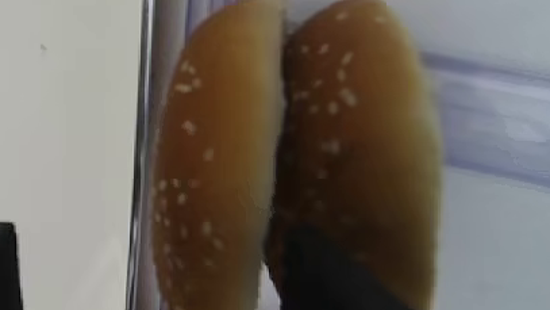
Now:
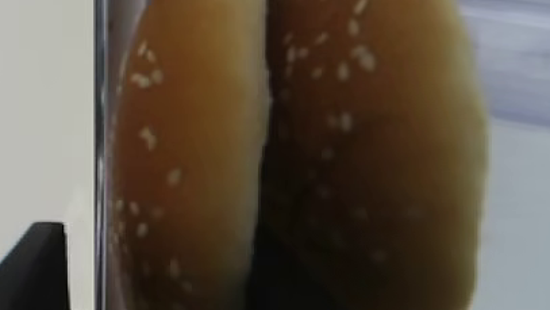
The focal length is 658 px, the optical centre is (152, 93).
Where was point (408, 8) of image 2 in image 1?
[382, 62]
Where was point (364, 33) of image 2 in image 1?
[349, 79]
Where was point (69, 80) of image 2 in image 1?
[113, 122]
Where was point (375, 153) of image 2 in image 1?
[355, 171]
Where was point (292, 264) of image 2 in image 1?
on the gripper
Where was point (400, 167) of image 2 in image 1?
[373, 182]
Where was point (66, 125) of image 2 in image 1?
[108, 161]
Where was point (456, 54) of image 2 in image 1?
[416, 97]
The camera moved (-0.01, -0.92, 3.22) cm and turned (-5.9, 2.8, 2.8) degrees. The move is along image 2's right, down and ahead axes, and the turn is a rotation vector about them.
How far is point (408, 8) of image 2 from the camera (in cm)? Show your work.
Match in image 1: (382, 62)
Lens distortion: small
With the camera's turn undone = (382, 62) rotated by (5.9, -2.8, -2.8) degrees = (345, -16)
Parallax in x = 345 - 408 = -63 px
Pixels from centre = 345 - 152 = 193 px
Depth = (focal length * move right - pixels from centre * move ahead) / parallax = (658 * (-0.01) - 193 * 3.22) / (-63) = (-6.58 - 621.46) / (-63) = -628.04 / (-63) = 10.0 cm
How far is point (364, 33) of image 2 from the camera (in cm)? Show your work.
Match in image 1: (349, 79)
Lens distortion: small
With the camera's turn undone = (349, 79) rotated by (5.9, -2.8, -2.8) degrees = (313, 3)
Parallax in x = 313 - 364 = -51 px
Pixels from centre = 313 - 152 = 161 px
Depth = (focal length * move right - pixels from centre * move ahead) / parallax = (658 * (-0.01) - 161 * 3.22) / (-51) = (-6.58 - 518.42) / (-51) = -525 / (-51) = 10.3 cm
